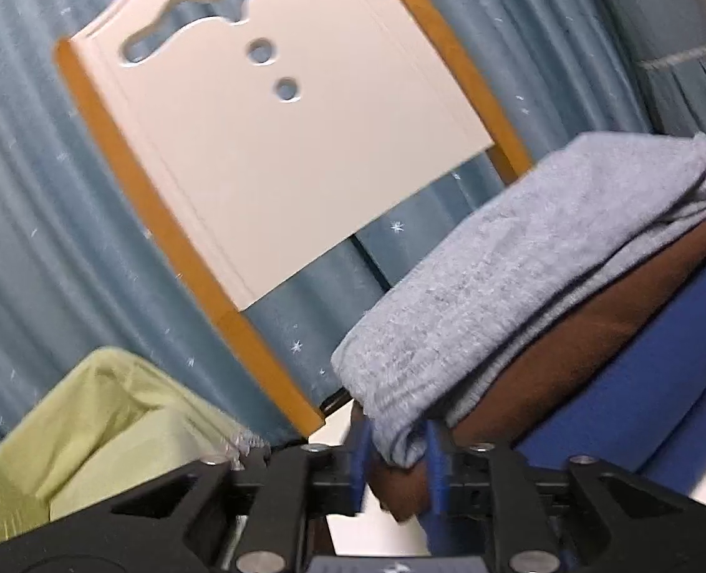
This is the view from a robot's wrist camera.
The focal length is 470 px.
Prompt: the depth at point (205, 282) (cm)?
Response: Approx. 45 cm.

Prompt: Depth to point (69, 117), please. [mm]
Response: Approx. 900 mm.

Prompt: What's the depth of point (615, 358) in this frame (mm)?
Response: Approx. 159 mm.

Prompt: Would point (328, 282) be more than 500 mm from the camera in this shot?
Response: Yep.

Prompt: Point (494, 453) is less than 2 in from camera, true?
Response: Nope.

